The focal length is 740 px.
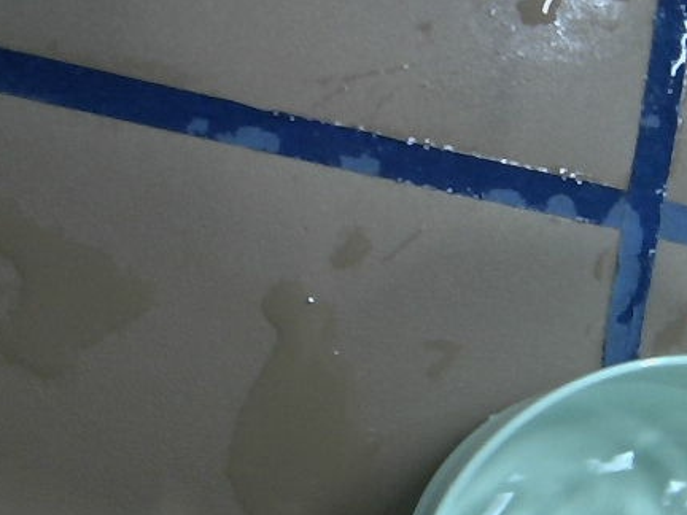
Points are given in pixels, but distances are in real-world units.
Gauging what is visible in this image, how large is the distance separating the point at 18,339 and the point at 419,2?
4.73 inches

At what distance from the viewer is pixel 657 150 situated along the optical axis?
18.3 centimetres

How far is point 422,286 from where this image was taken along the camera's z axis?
17.5cm

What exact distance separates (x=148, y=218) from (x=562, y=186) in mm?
98

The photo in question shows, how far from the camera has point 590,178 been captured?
181 millimetres

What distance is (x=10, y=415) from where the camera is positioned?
0.162 meters

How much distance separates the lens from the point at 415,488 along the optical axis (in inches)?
6.81

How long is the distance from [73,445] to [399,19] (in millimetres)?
123

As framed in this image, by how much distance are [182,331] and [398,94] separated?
7.5 cm

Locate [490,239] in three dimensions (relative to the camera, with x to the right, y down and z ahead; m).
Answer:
(0.035, -0.004, 0.177)

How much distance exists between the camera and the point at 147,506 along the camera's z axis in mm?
165

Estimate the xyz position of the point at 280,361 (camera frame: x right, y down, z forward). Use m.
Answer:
(-0.014, 0.024, 0.170)

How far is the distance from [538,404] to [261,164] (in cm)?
8.1

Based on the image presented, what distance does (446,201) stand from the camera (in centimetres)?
17.6

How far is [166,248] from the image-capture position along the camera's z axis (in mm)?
167

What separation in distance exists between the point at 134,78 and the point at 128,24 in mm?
12

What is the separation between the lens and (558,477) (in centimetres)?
17.4

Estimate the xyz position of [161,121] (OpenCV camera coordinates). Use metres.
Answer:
(-0.041, -0.031, 0.168)
